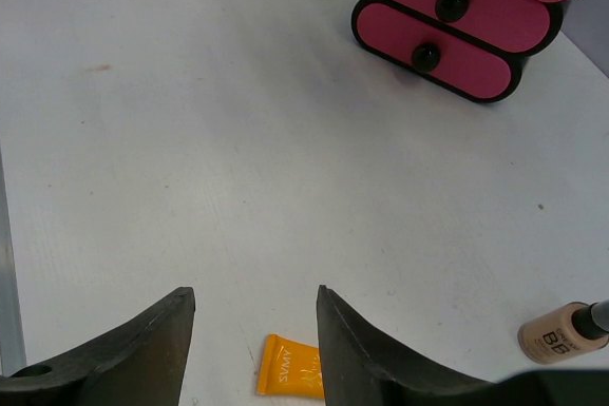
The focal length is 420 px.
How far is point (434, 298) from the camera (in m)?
0.353
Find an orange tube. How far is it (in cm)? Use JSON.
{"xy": [290, 363], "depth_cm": 30.2}
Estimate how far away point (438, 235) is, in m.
0.383
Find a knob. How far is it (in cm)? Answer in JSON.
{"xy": [453, 10], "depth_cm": 38.7}
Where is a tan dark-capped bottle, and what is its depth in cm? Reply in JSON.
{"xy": [574, 330], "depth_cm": 29.4}
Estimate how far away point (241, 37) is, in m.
0.483
